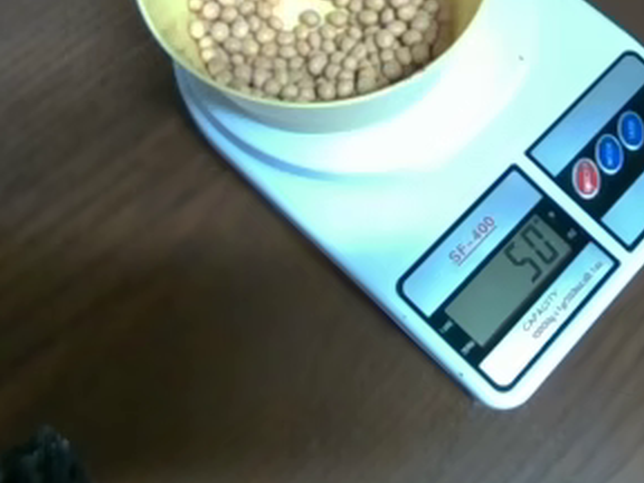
From where the camera sits, does the surface at x=97, y=12 lie nearer than the surface at x=300, y=394? True or false?
false
Estimate depth: the surface at x=495, y=343.
~10.0 inches
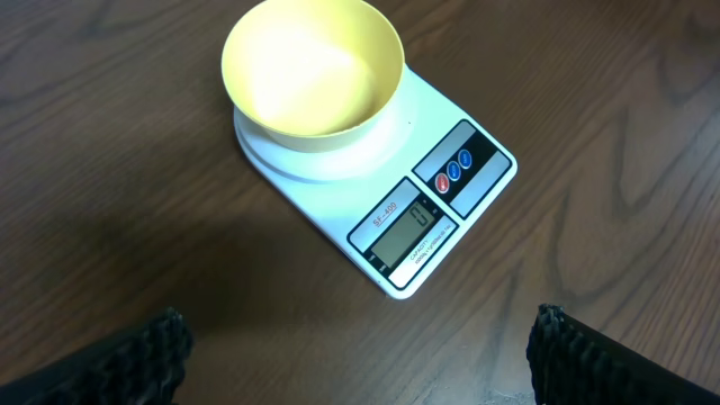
From where the camera sits, does the surface at x=486, y=120 lie nearer than the surface at x=651, y=352? True or false?
false
Estimate depth: the surface at x=366, y=277.
~10.6 inches
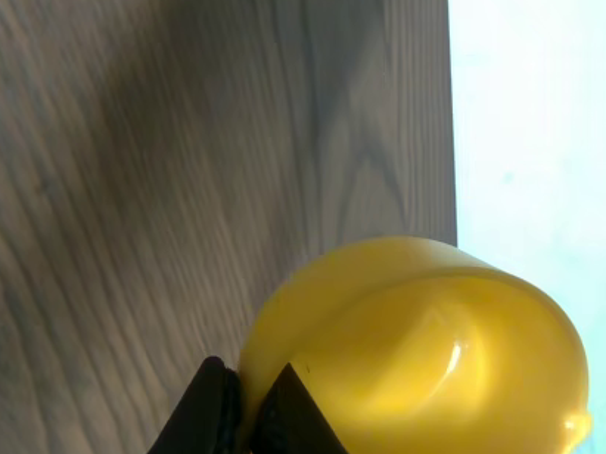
From where the camera sits, does the surface at x=412, y=325 lie nearer than the surface at x=89, y=64? True or false?
true
Estimate depth: the surface at x=27, y=447.
~9.2 inches
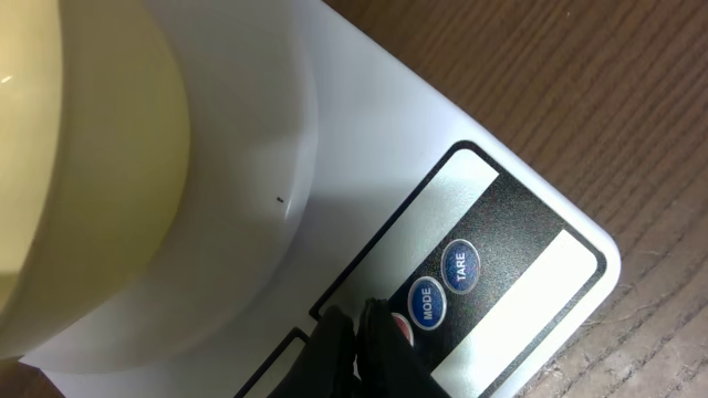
From where the camera sits, does the surface at x=433, y=196 lie nearer than the surface at x=424, y=30? True or false?
true
Estimate depth: the surface at x=92, y=279.
~2.6 inches
